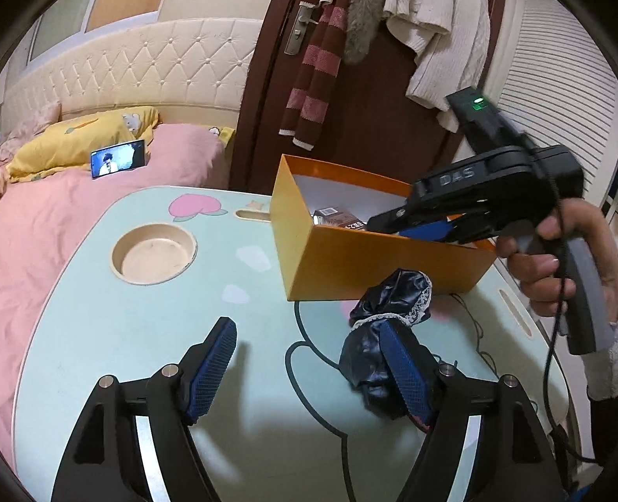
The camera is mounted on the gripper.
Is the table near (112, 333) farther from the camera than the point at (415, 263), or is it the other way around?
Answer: The point at (415, 263) is the farther one.
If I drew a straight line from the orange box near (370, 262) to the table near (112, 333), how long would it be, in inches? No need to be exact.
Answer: Approximately 7 in.
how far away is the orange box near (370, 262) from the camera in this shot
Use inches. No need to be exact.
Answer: It's roughly 6 in from the lens.
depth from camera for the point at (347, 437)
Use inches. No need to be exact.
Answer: The depth is 4 in.
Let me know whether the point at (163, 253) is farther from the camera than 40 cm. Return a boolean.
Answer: false
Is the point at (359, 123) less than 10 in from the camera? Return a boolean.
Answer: false
